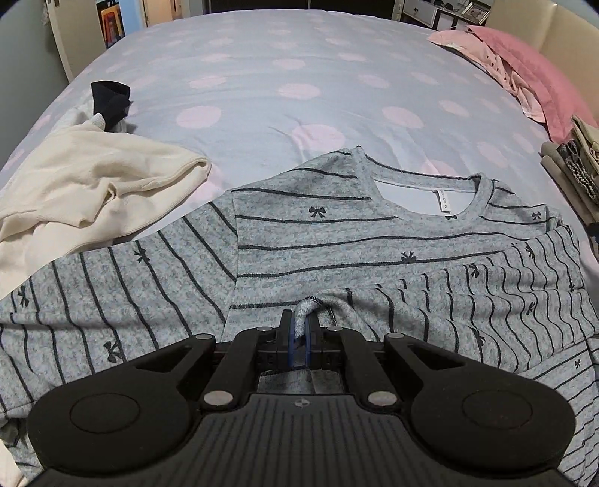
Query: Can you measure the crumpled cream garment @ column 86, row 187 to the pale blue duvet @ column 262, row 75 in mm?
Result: 407 mm
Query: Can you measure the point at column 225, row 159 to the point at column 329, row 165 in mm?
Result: 133 mm
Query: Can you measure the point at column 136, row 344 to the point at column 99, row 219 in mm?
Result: 133 mm
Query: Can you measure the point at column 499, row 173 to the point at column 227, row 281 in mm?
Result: 458 mm
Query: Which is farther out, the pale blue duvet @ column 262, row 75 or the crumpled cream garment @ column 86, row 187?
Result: The pale blue duvet
